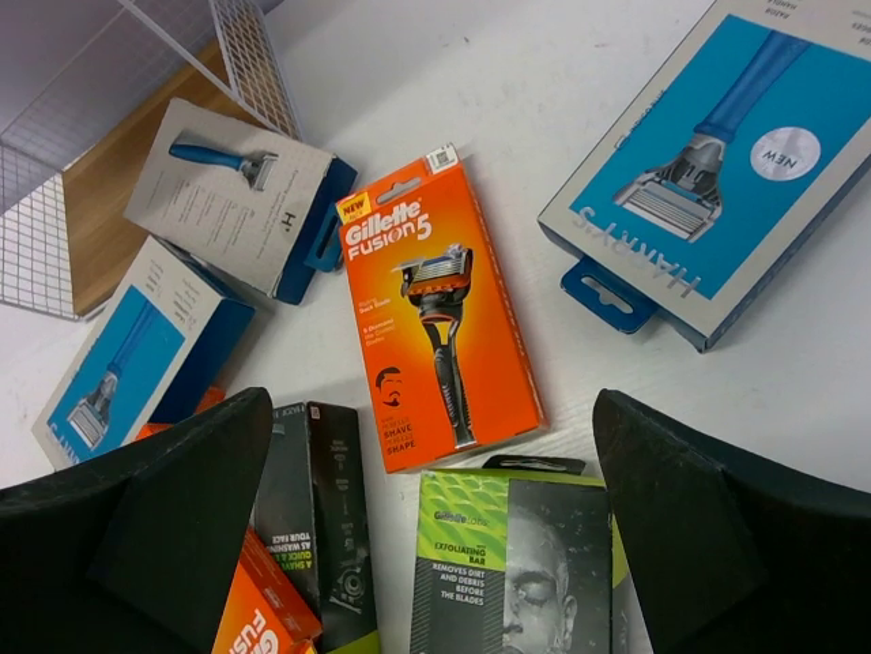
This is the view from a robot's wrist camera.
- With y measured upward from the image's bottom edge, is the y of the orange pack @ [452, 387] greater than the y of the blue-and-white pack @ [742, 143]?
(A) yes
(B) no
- (B) no
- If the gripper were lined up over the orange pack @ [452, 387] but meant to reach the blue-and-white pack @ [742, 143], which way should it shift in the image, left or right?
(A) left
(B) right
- (B) right
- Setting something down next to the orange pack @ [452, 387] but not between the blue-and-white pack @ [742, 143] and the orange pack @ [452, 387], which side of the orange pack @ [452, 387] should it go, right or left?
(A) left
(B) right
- (A) left
